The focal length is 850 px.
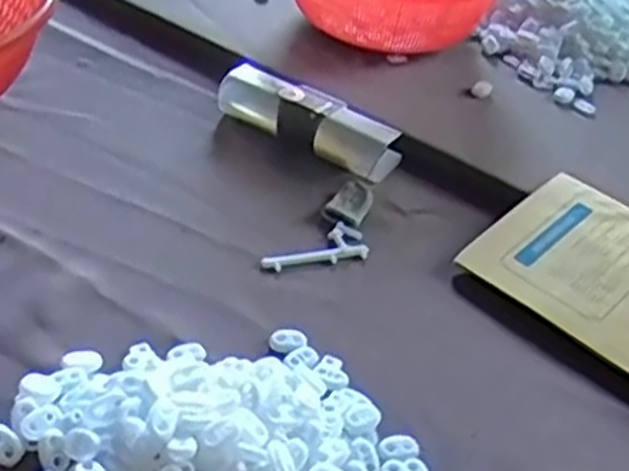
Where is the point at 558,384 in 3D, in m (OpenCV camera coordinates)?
(0.148, 0.091, 0.524)

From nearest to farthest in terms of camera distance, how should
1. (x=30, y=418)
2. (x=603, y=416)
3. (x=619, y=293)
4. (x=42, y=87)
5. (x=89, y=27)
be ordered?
(x=30, y=418) < (x=603, y=416) < (x=619, y=293) < (x=42, y=87) < (x=89, y=27)

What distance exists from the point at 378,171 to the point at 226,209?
12.8 cm

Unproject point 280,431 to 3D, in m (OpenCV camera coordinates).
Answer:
(-0.018, 0.102, 0.444)

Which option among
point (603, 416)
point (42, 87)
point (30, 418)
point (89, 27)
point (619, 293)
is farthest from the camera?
point (89, 27)

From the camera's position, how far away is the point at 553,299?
1.863 ft

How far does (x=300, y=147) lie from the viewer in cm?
68.8

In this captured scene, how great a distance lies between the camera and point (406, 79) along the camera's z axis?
0.794 m

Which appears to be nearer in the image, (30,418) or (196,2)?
(30,418)

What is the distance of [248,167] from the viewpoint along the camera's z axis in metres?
0.678

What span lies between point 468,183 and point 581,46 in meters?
0.258

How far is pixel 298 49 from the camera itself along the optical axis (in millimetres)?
812

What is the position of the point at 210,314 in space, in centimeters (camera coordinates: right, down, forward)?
(-6.5, 5.0, 53.4)

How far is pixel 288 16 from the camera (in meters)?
0.845

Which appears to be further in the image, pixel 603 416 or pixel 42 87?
pixel 42 87

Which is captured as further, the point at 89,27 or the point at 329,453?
the point at 89,27

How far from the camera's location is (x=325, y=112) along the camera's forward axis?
68.6 centimetres

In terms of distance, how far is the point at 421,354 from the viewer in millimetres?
529

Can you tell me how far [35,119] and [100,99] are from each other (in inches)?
2.41

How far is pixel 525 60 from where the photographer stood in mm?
836

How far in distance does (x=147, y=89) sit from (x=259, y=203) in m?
0.185

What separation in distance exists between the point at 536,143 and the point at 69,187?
1.353 ft

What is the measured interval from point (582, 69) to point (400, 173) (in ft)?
0.830
